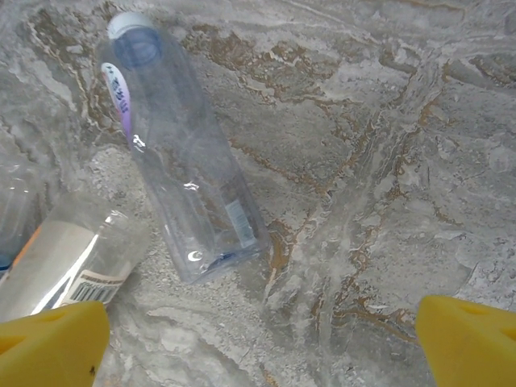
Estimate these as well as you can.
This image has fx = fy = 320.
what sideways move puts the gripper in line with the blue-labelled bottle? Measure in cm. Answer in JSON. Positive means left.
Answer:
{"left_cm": 4.0}
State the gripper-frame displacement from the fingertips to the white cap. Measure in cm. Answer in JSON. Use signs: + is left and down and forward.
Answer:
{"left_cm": 8.9, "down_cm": -8.8, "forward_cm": 16.9}
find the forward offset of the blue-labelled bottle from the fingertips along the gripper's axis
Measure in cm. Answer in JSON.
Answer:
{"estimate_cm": 12.4}
